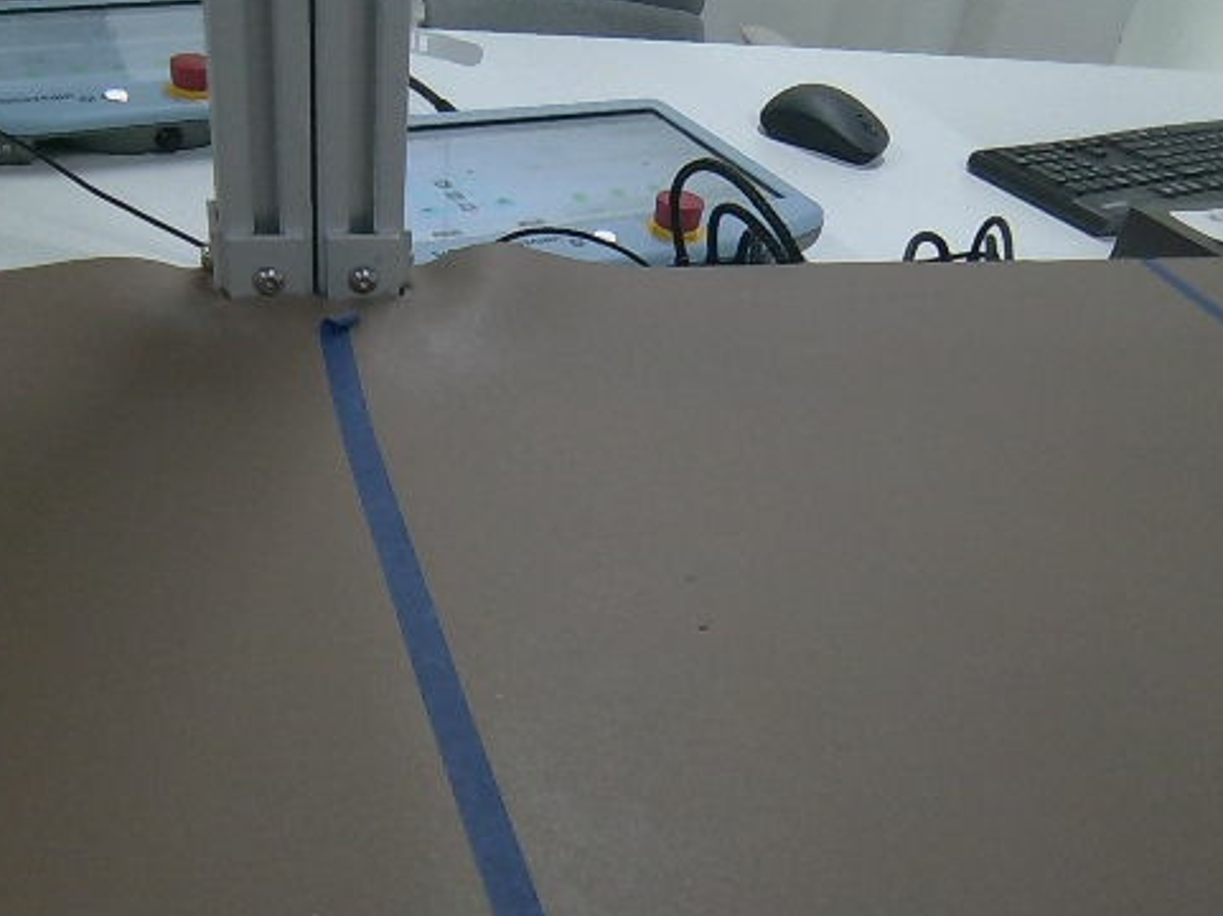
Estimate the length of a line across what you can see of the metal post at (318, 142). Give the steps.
True span ≈ 6.2 cm
Edge pixels: (212, 142), (408, 142)
Span in pixels = 408 - 212 = 196 px
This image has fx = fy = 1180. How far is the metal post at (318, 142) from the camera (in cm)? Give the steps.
Distance from the camera = focal length * true span / span in pixels = 1180 * 6.2 / 196 = 37.3 cm
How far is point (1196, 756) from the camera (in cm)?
30.0
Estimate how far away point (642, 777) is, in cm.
27.0
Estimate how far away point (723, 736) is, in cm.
28.3
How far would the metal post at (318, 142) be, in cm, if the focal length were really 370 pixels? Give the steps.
Distance from the camera = focal length * true span / span in pixels = 370 * 6.2 / 196 = 11.7 cm
